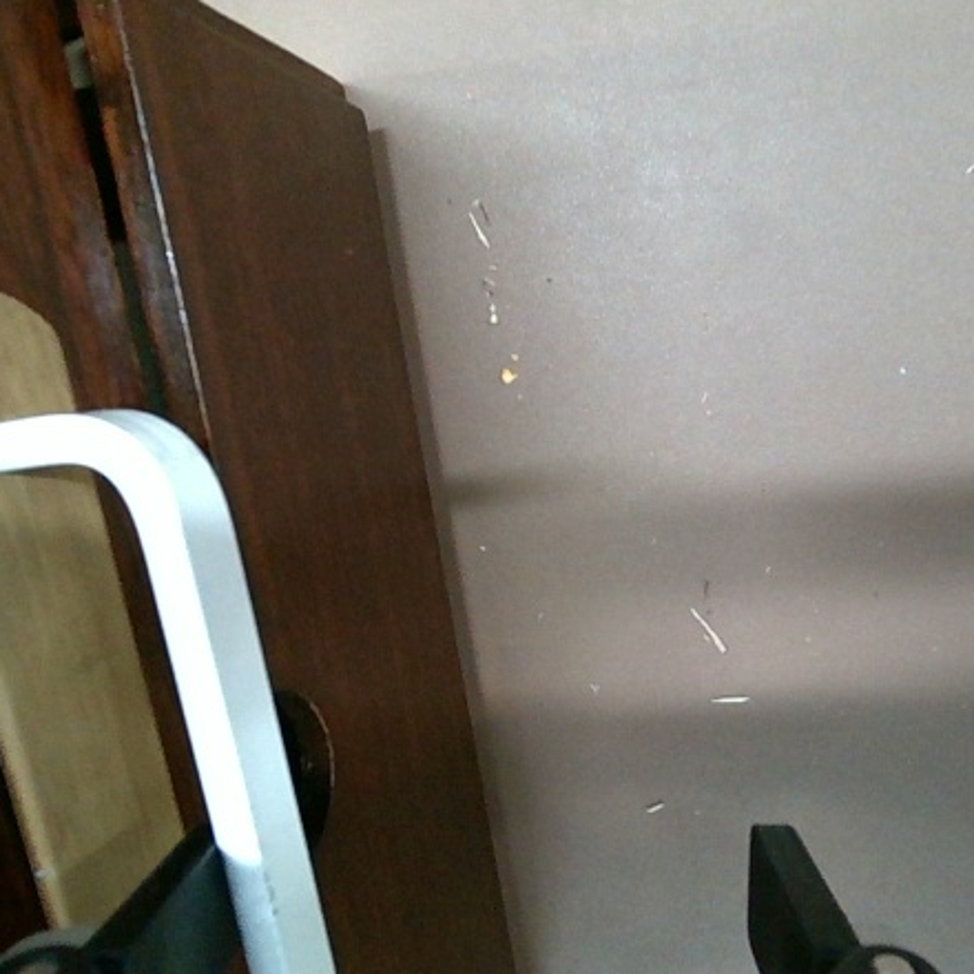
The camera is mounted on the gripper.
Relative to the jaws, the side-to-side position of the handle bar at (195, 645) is 4.1 centimetres left.
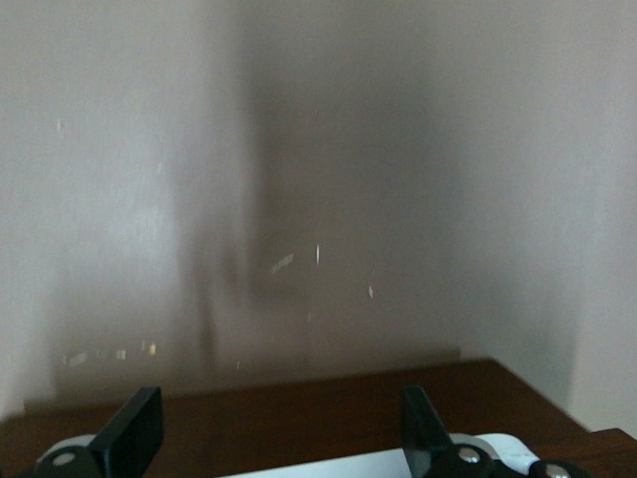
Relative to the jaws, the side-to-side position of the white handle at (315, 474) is 1.4 centimetres right.
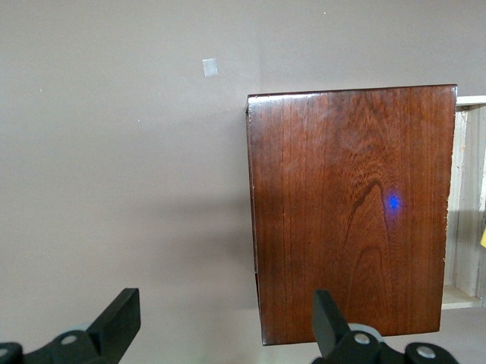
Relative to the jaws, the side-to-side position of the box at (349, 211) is 14.5 centimetres right.
